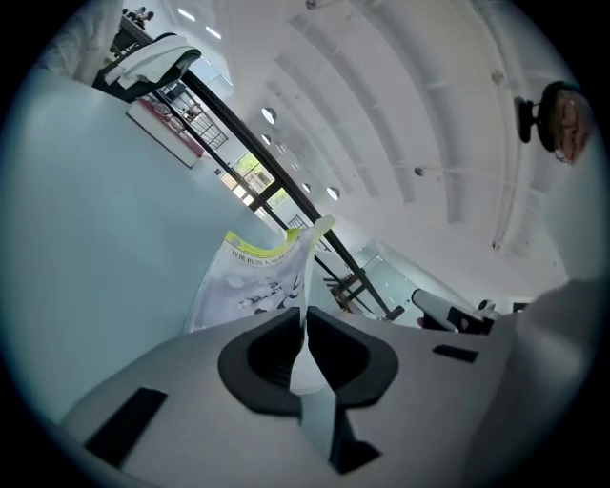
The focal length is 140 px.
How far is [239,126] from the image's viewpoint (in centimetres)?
61.8

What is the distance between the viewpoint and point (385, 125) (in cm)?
256.7

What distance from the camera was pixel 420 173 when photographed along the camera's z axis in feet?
6.525

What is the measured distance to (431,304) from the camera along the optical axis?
14.1cm

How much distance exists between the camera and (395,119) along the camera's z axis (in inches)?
89.58
